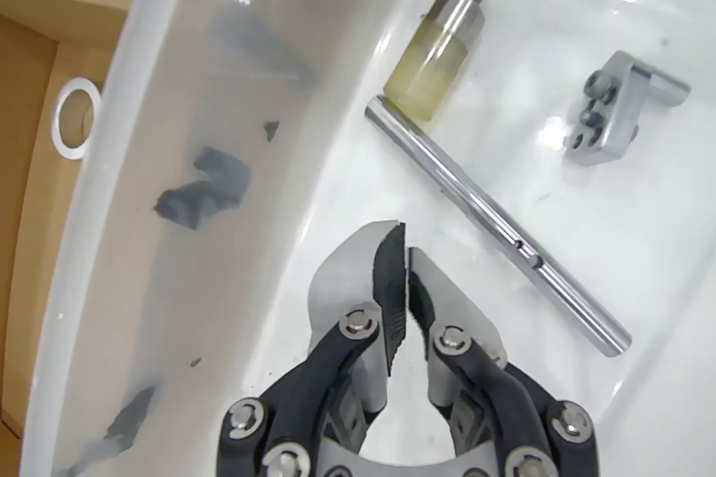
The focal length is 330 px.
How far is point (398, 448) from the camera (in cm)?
16.6
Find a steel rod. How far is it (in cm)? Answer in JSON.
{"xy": [493, 226], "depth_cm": 14.4}
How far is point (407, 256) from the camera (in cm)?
12.4
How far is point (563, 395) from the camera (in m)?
0.149
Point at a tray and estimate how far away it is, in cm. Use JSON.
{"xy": [84, 268], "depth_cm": 8.6}
